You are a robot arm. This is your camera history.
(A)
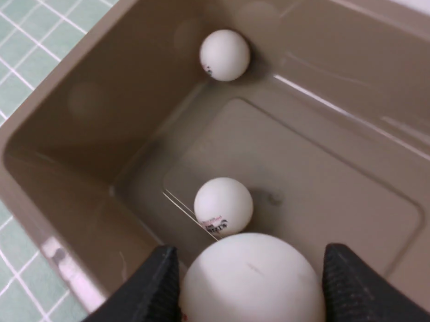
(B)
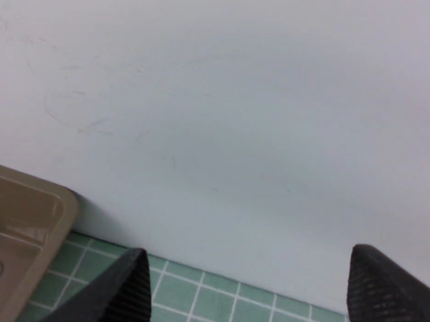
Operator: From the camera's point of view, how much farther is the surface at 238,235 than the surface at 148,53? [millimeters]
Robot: ~136 mm
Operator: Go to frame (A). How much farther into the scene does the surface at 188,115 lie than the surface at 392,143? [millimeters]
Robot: ~72 mm
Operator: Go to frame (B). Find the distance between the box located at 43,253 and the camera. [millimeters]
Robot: ~398 mm
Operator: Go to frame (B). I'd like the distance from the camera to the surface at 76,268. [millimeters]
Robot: ~481 mm
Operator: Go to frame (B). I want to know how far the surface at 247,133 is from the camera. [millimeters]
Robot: ~326 mm
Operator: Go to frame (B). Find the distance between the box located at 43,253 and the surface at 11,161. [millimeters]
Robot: ~106 mm
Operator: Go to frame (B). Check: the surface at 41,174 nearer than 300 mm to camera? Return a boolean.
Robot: false
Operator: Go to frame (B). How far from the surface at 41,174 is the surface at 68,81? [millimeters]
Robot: ~144 mm
